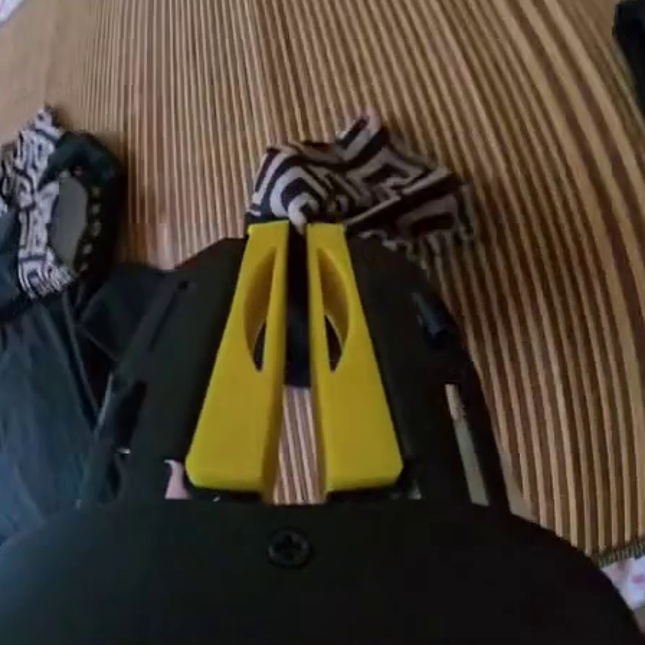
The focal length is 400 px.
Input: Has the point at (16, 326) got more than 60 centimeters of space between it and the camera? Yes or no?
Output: No
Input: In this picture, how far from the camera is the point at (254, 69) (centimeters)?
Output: The depth is 24.4 centimeters.
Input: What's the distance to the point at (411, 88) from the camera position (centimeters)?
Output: Its depth is about 20.4 centimeters.
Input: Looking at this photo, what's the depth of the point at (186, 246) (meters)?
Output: It's roughly 0.269 meters from the lens.
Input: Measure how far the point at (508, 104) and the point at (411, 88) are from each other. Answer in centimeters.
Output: 5.8 centimeters
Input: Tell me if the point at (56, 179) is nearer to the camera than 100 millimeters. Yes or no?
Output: No
